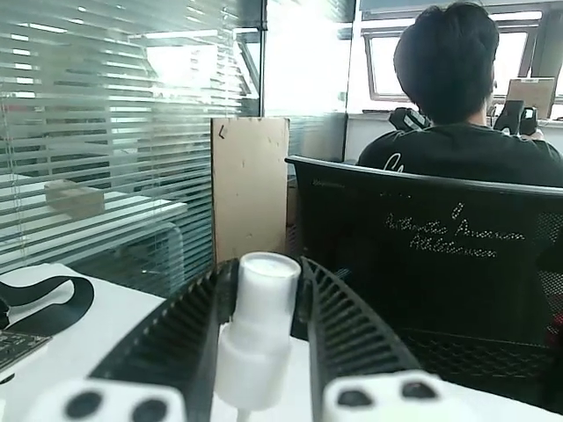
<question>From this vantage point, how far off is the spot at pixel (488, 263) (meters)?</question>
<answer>About 0.608 m.</answer>
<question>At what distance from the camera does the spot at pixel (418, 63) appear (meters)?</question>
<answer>Looks like 0.787 m.</answer>
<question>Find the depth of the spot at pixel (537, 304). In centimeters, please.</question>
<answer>60.3 cm.</answer>
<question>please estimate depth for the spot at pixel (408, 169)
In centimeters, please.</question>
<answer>Around 78.0 cm.</answer>
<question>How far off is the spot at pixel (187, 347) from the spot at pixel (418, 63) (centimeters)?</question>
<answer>Straight line: 81.5 cm.</answer>
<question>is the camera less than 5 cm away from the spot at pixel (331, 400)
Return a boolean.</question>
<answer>false</answer>
